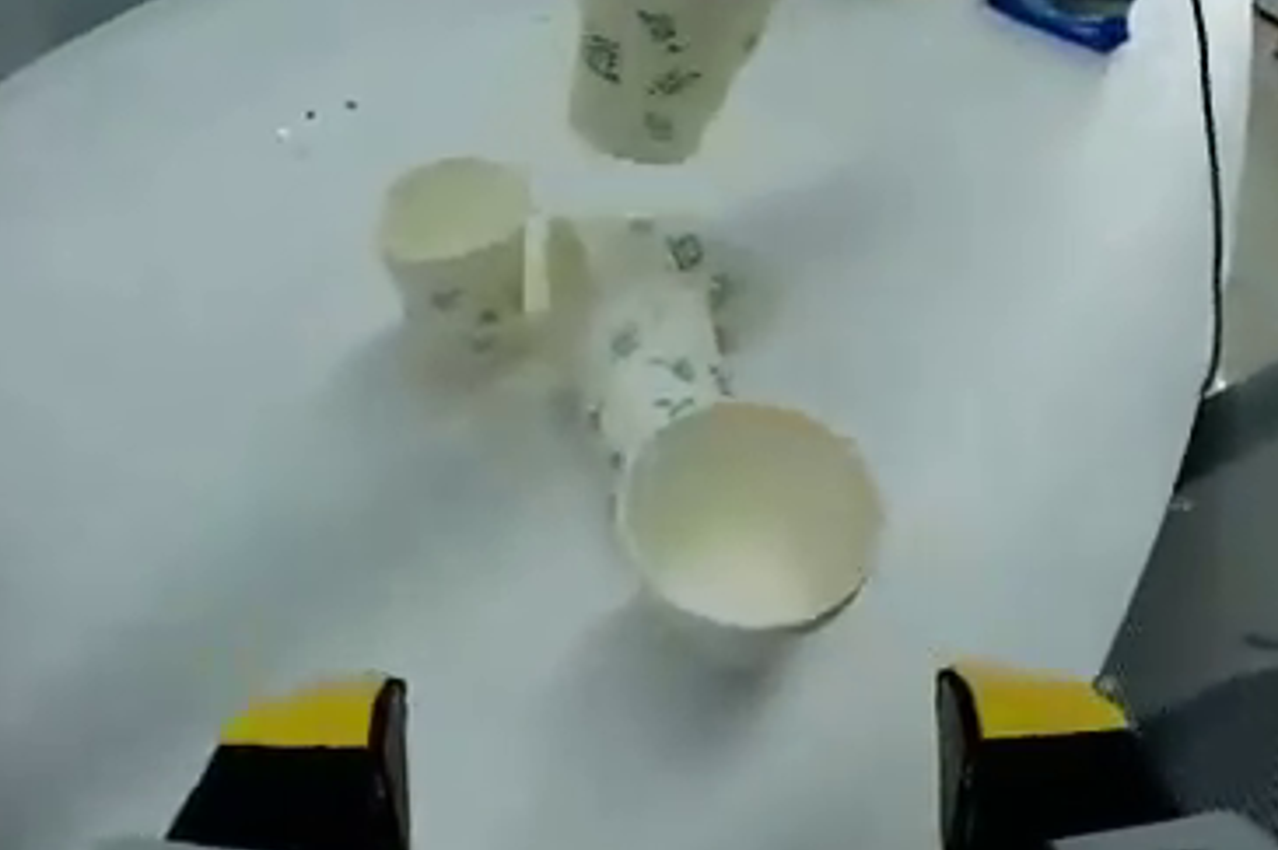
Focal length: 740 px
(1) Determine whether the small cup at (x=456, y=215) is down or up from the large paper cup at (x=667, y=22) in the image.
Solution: down
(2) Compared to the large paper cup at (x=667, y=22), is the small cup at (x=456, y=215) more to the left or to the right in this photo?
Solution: left
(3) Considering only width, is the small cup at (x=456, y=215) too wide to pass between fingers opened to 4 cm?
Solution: yes
